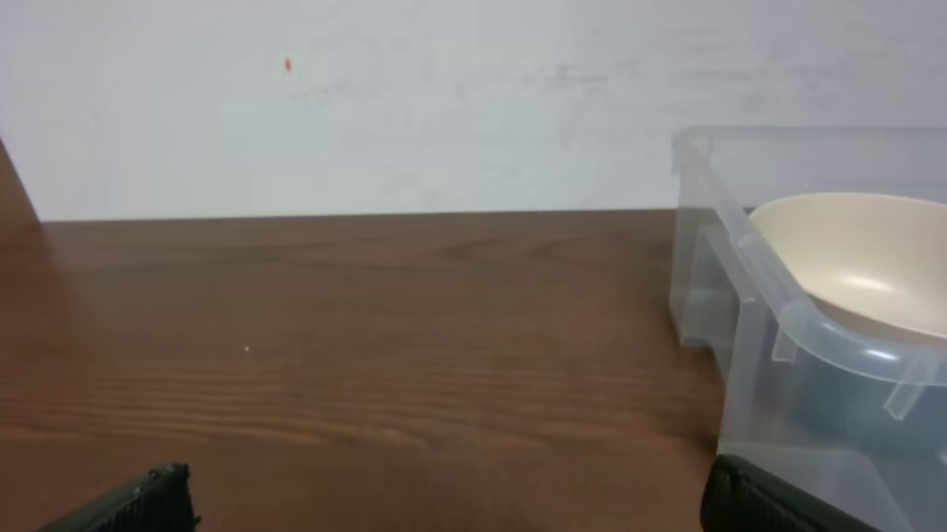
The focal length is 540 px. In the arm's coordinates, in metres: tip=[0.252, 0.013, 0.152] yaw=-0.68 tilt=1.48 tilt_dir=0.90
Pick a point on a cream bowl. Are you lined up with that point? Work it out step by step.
Cream bowl: pixel (860, 256)
Spot straight below the gripper: below the picture
Error right in the picture: about 0.282 m
Error up in the picture: about 0.257 m
Picture right, in the arm's axes = (cos(yaw), sin(yaw)) = (cos(-0.68), sin(-0.68)) = (0.778, -0.629)
Picture up, in the arm's axes = (-sin(yaw), cos(yaw)) = (0.629, 0.778)
Move = error right * picture right + error up * picture up = 0.282 * (0.778, -0.629) + 0.257 * (0.629, 0.778) = (0.381, 0.023) m
New position = tip + move = (0.252, 0.013) + (0.381, 0.023) = (0.633, 0.036) m
Distance to move = sqrt(0.381^2 + 0.023^2) = 0.382 m
Lined up (within 0.02 m)? 0.382 >= 0.02, so no
